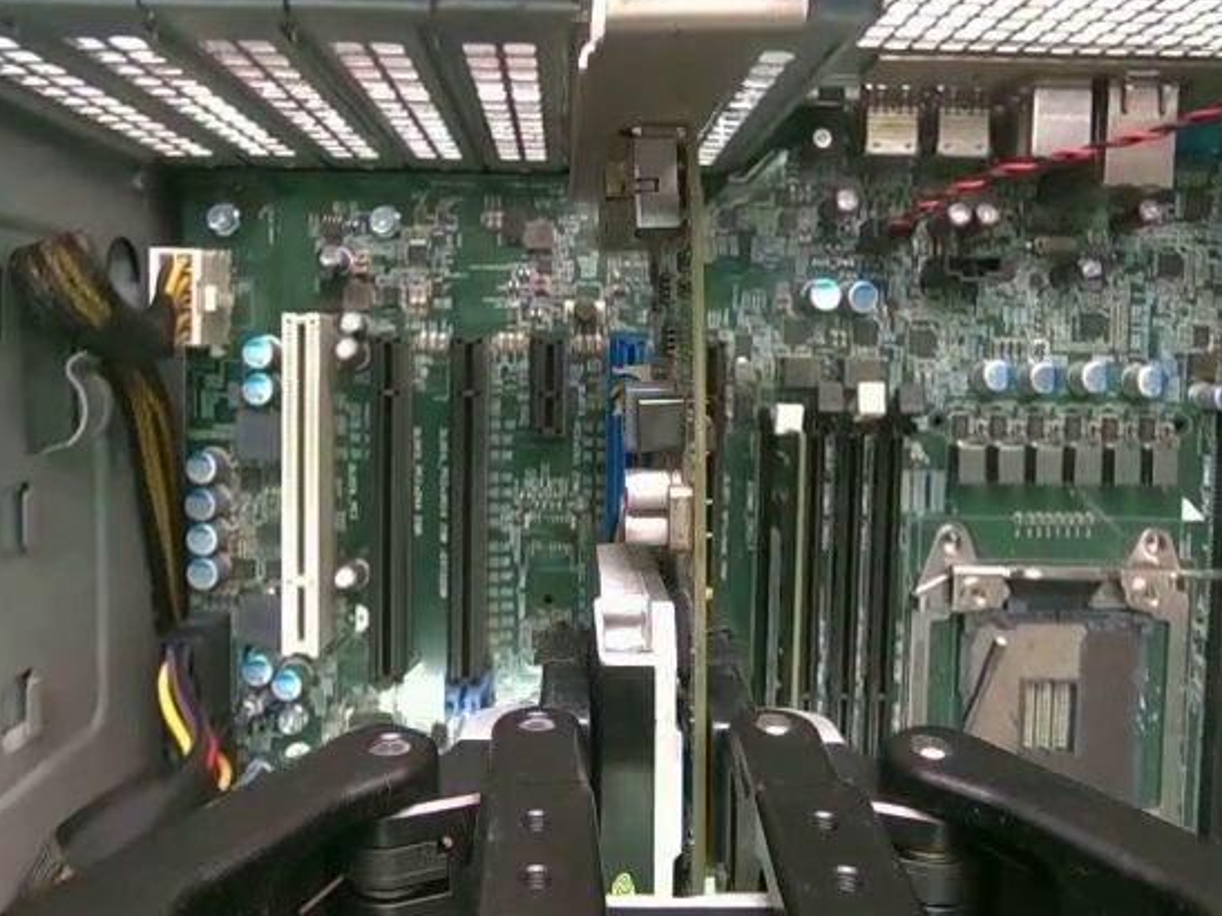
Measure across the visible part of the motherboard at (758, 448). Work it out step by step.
Real size ≈ 28.0 cm
Edges: (189, 417), (1213, 474)
Apparent size = √((1213 - 189)² + (474 - 417)²) = 1026 px
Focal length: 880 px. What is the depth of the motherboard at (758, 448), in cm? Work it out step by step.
Distance from the camera = focal length × real size / apparent size = 880 × 28.0 / 1026 = 24.0 cm
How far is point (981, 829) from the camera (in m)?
0.09
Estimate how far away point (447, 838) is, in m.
0.10
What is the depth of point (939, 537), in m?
0.24
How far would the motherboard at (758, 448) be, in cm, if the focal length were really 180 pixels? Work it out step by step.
Distance from the camera = focal length × real size / apparent size = 180 × 28.0 / 1026 = 4.9 cm
